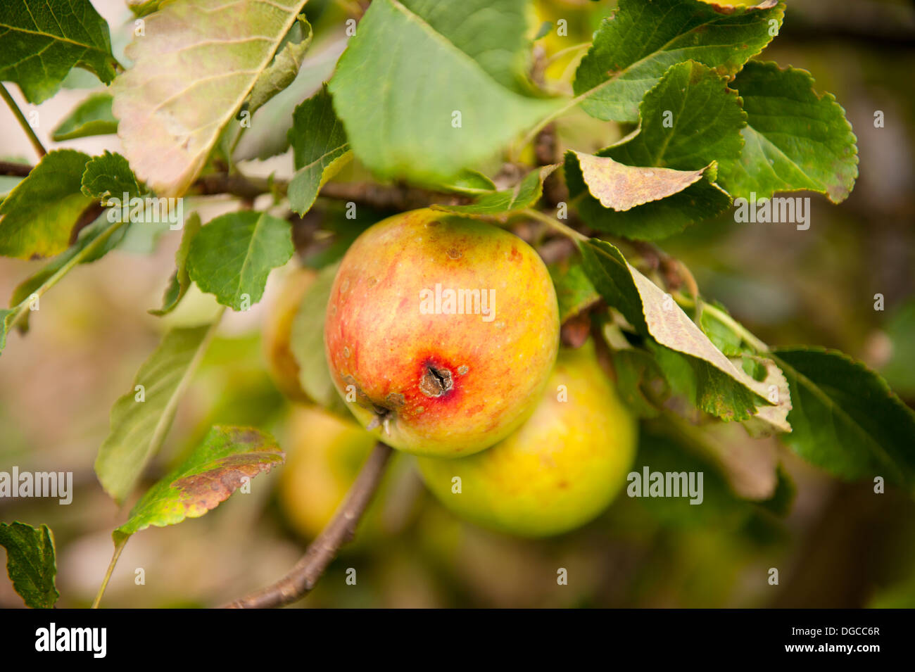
Q: Give me the width of the green apple at [441, 332], please.
Options: 6.8cm | 4.1cm
A: 6.8cm
Q: Let me check the distance from the brown spotted leaf at [205, 479] to the green leaf at [671, 338].
Options: 13.3cm | 6.6cm
A: 13.3cm
Q: From this vantage point, how far off is the brown spotted leaf at [205, 479]?
Options: 14.0cm | 25.2cm
A: 25.2cm
Q: How far does the camera sit from the green leaf at [671, 338]?
Options: 78.2cm | 42.1cm | 145.0cm | 22.7cm
A: 22.7cm
